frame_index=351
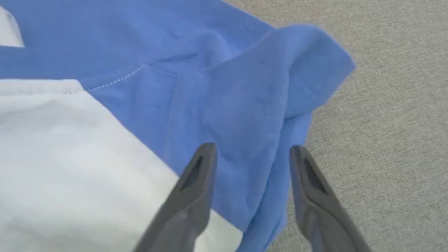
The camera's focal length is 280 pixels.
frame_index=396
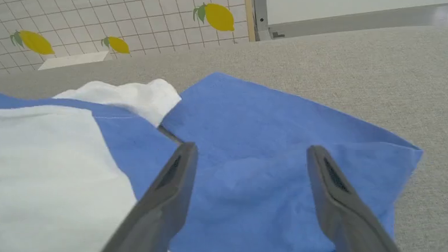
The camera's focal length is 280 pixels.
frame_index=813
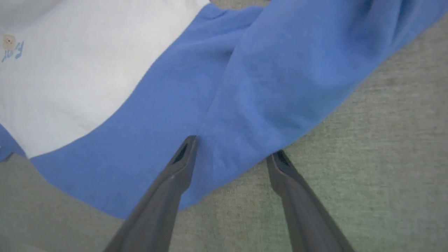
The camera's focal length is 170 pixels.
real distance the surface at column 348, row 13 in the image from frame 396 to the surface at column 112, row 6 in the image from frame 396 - 81.2 centimetres
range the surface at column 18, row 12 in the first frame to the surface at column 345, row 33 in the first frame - 23.6 centimetres
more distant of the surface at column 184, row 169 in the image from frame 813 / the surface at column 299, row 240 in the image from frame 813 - the surface at column 184, row 169 in the image from frame 813
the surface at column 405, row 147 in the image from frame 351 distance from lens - 17.1 centimetres
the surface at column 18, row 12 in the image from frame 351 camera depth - 20.8 centimetres
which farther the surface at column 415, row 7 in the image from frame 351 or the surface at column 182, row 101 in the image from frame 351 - the surface at column 415, row 7 in the image from frame 351
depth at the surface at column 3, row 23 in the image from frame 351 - 18.5 centimetres
